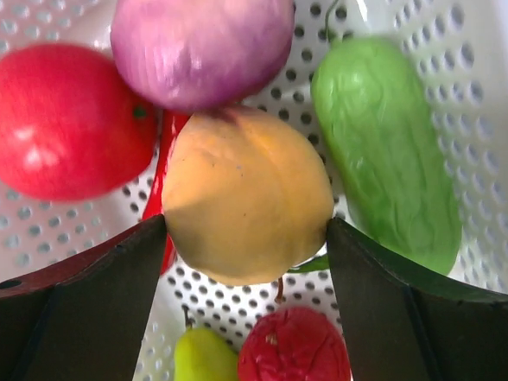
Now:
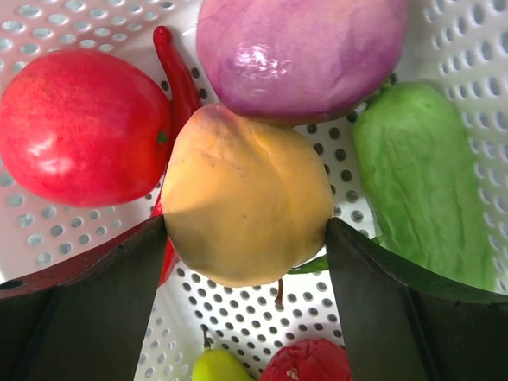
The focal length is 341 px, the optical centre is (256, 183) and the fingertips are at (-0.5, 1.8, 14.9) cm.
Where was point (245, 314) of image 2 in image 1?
[225, 289]
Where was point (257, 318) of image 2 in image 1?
[236, 292]
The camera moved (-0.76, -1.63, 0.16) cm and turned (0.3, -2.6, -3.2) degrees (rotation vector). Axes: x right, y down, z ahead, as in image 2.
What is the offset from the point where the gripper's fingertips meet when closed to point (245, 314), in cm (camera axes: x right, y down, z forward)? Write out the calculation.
Match in image 1: (225, 289)
Lens distortion: small
Corrected for the turn = (225, 289) rotated by (-0.3, 2.6, 3.2) degrees = (235, 289)
Shift in y = 289 - 314 = -25 px
Pixels from centre = 289 - 183 = 106 px
Depth = (focal length * move down - pixels from centre * move ahead) / shift = (341 * (-1.63) - 106 * 0.16) / (-25) = (-555.83 - 16.96) / (-25) = -572.79 / (-25) = 22.9 cm
Right of the camera = (x - centre x) * depth / focal length = (245 - 256) * 22.9 / 341 = -0.7 cm
Down from the camera = (y - centre y) * depth / focal length = (314 - 183) * 22.9 / 341 = 8.8 cm
From the fingertips = (right, down, depth) - fingertips = (-0.7, 8.8, 22.9) - (-0.5, 1.8, 14.9) = (-0.2, 7.0, 8.0) cm
Is that point where the fingertips would close? no
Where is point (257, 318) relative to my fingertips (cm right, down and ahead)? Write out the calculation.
Match in image 1: (236, 292)
Lens distortion: small
Corrected for the turn = (236, 292) rotated by (-0.3, 2.6, 3.2) degrees = (245, 293)
Shift in y = 293 - 318 = -25 px
Pixels from centre = 293 - 183 = 110 px
Depth = (focal length * move down - pixels from centre * move ahead) / shift = (341 * (-1.63) - 110 * 0.16) / (-25) = (-555.83 - 17.6) / (-25) = -573.43 / (-25) = 22.9 cm
Right of the camera = (x - centre x) * depth / focal length = (257 - 256) * 22.9 / 341 = 0.1 cm
Down from the camera = (y - centre y) * depth / focal length = (318 - 183) * 22.9 / 341 = 9.1 cm
From the fingertips = (right, down, depth) - fingertips = (0.1, 9.1, 22.9) - (-0.5, 1.8, 14.9) = (0.6, 7.3, 8.0) cm
Is that point where the fingertips would close? no
